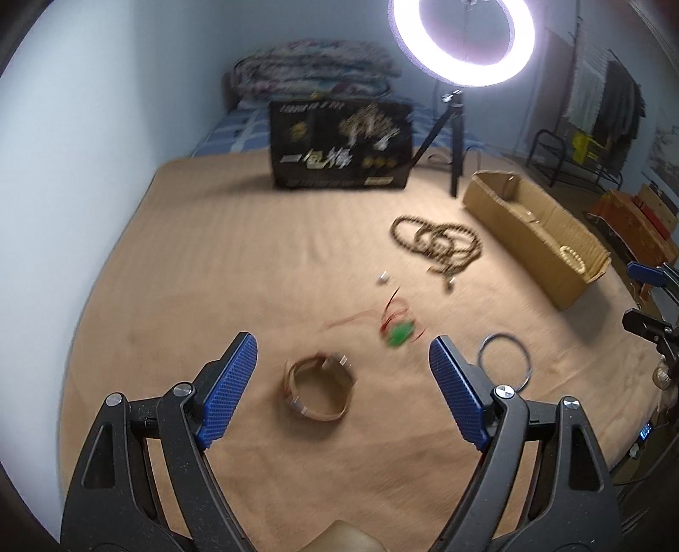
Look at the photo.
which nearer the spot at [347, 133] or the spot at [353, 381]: The spot at [353, 381]
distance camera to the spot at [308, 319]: 254 mm
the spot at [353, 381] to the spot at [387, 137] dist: 371 mm
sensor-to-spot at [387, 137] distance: 393 mm
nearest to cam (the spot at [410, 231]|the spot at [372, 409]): The spot at [372, 409]
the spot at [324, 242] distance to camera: 334 mm
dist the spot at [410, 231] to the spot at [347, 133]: 187 mm
